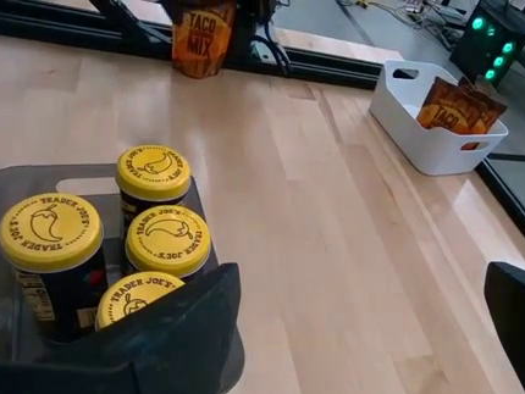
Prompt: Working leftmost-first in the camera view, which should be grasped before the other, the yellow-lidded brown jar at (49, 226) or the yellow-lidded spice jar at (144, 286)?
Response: The yellow-lidded brown jar

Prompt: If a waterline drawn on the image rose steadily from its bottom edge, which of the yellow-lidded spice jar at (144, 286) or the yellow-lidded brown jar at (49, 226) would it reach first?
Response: The yellow-lidded spice jar

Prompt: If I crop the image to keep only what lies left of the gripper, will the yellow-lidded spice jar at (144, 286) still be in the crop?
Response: Yes

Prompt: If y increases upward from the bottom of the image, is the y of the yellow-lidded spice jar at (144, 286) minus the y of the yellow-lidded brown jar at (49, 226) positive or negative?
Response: Negative

